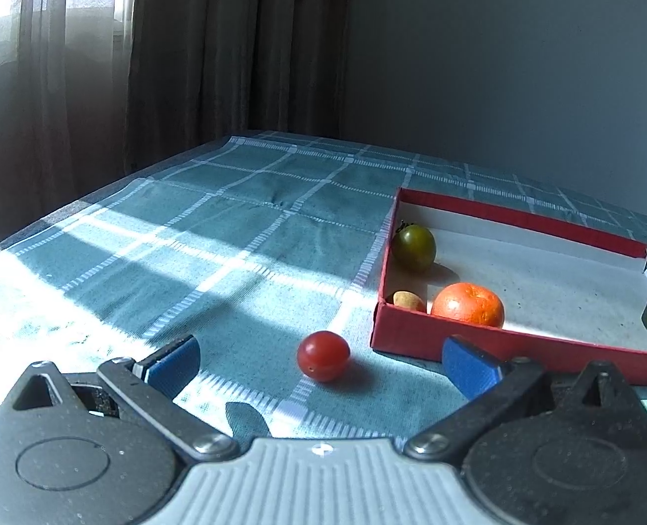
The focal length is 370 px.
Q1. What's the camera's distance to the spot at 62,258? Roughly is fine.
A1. Depth: 25 cm.

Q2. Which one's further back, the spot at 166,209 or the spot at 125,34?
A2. The spot at 125,34 lies farther out.

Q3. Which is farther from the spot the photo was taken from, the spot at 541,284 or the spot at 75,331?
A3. The spot at 541,284 is farther.

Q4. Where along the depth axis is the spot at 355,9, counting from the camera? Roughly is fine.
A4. I'd estimate 109 cm.

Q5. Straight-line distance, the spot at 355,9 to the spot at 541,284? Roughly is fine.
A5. Around 123 cm, point to point.

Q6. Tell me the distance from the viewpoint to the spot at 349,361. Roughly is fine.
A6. Approximately 18 cm.

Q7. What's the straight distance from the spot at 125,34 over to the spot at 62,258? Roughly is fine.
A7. It's about 58 cm.

